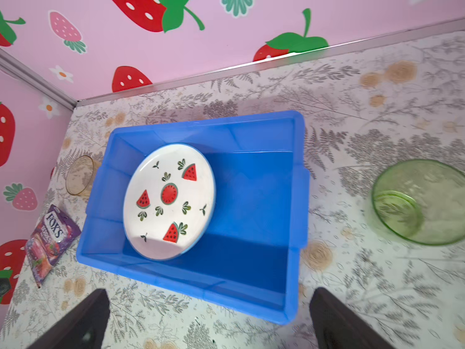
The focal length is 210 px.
> Please estimate how far the pale floral plate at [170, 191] lies ahead of the gripper tips along its pointing axis. I need it in cm. Answer in JSON.
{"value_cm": 28.9}
> Operator question: is the pale floral plate on the right of the gripper? Answer in JSON.
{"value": false}
